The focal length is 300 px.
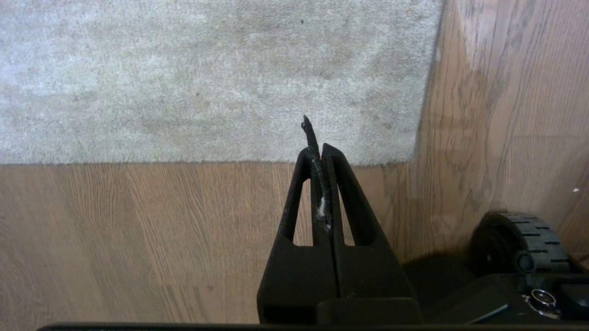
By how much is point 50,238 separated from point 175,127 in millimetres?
382

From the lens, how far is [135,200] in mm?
526

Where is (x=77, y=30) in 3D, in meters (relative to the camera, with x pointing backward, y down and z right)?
(-0.403, -0.192, -0.297)

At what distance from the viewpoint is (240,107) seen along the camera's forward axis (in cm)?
44.1

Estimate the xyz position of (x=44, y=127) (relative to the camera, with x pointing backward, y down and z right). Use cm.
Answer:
(-46.7, -6.9, -39.6)

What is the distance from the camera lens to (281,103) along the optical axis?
1.432ft

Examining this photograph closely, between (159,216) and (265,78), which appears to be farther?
(159,216)

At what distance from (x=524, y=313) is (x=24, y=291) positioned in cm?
89.2

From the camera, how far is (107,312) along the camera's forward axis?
653 mm

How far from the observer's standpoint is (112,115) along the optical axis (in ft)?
1.485

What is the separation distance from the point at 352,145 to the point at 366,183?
0.275 ft

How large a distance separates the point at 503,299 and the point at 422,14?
0.352 m

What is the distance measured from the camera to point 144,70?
423mm

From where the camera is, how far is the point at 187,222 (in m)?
0.541

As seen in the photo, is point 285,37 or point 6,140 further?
point 6,140

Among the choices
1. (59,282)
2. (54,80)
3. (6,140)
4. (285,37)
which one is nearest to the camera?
(285,37)

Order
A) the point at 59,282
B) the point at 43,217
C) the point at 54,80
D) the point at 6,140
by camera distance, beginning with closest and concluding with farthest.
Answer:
the point at 54,80 < the point at 6,140 < the point at 43,217 < the point at 59,282

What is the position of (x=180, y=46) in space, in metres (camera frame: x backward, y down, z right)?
(-0.408, -0.170, -0.159)

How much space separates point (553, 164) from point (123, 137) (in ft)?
2.242

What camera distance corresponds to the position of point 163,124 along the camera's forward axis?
45.5 cm

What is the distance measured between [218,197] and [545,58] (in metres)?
0.529

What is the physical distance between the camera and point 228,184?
19.88 inches

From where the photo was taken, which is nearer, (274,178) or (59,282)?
(274,178)
